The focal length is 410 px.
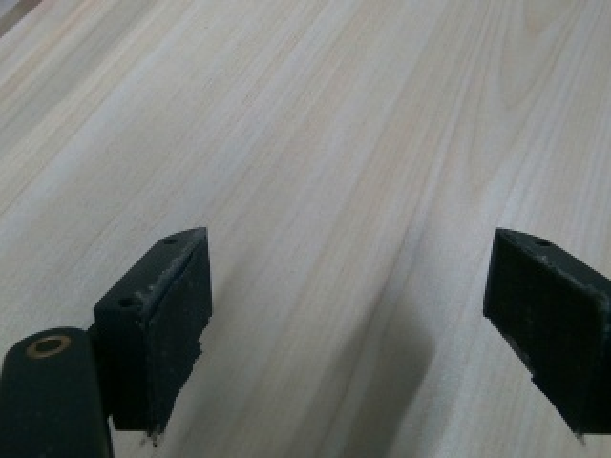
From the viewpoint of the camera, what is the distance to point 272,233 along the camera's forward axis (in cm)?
12.3

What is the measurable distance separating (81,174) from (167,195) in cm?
2.6

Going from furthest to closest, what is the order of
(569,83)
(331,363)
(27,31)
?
(569,83) > (27,31) > (331,363)

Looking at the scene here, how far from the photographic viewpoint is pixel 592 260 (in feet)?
0.443

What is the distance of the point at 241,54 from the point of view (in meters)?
0.144

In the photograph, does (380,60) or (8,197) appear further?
(380,60)

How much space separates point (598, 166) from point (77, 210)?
176 mm

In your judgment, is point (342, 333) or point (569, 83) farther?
point (569, 83)

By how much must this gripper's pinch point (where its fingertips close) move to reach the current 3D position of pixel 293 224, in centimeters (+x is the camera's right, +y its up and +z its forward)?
(-1.6, 0.8, 1.3)

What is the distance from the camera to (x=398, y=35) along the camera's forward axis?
0.515ft

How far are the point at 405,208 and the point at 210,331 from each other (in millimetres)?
70

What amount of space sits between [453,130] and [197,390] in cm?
11.7

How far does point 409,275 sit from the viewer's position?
125mm

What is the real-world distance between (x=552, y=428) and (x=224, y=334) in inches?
3.75

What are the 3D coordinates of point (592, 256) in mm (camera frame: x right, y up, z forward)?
(96, -9, 136)

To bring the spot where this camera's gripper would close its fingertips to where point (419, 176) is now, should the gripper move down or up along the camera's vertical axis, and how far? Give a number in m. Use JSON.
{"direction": "up", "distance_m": 0.024}

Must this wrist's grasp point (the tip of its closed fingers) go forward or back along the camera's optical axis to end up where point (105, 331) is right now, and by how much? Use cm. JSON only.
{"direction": "back", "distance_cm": 4.8}

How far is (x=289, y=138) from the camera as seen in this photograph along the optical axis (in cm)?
13.5

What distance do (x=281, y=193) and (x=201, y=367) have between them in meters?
0.055

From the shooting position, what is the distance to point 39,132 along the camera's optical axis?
124mm

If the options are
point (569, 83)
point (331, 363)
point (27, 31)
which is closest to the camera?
point (331, 363)

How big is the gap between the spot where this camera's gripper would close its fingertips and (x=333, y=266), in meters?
0.012

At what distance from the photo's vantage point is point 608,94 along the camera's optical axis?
6.40 inches

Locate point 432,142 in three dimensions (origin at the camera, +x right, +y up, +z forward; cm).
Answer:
(4.4, 3.0, 14.3)

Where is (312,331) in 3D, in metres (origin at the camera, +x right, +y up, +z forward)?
(0.002, -0.028, 0.115)

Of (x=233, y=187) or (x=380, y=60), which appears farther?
(x=380, y=60)

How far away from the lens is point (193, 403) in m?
0.105
